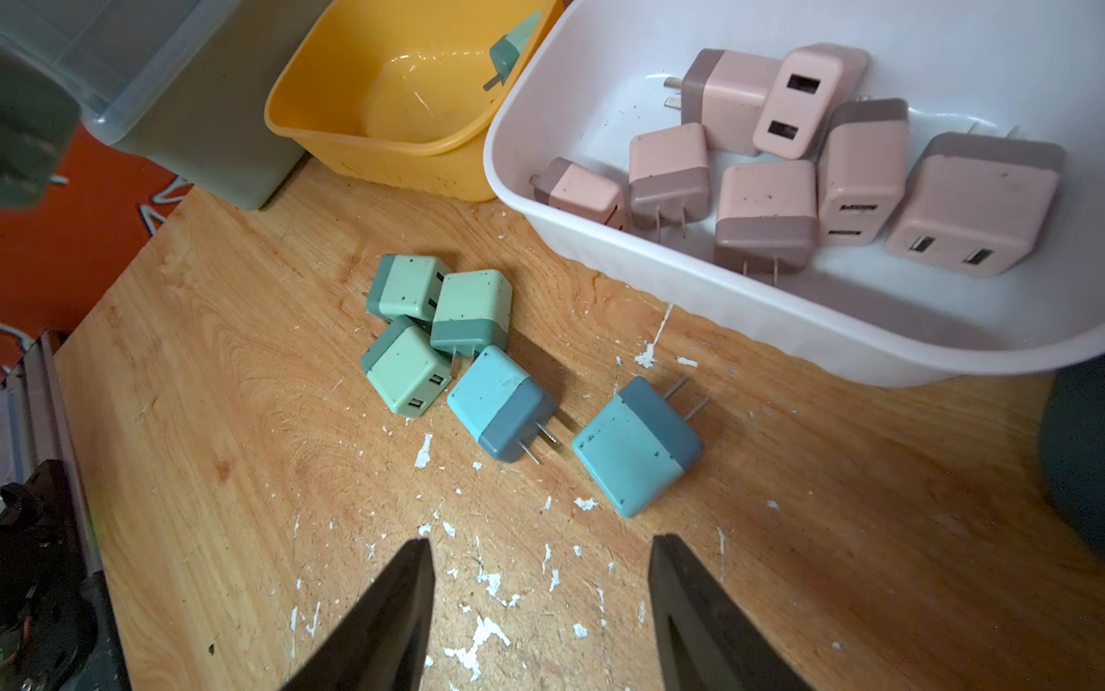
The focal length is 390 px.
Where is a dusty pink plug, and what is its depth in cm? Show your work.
Position in the image: (570, 185)
Edges: (537, 175), (625, 205)
Size in pixels = sqrt((625 - 537)^2 + (205 - 175)^2) = 93 px
True size ≈ 5.2 cm
Distance = focal length * true size / size in pixels = 390 * 5.2 / 93 = 21.8 cm
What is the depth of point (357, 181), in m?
0.36
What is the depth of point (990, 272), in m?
0.16
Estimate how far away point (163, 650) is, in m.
0.25
